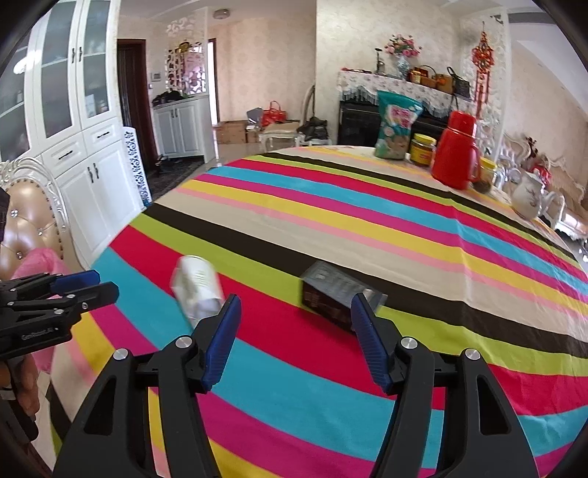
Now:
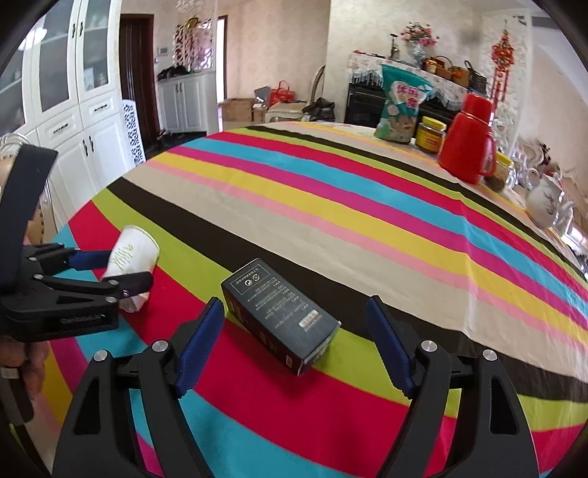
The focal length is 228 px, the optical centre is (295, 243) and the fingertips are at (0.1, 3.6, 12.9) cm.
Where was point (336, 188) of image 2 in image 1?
[355, 206]
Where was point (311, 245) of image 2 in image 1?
[348, 252]
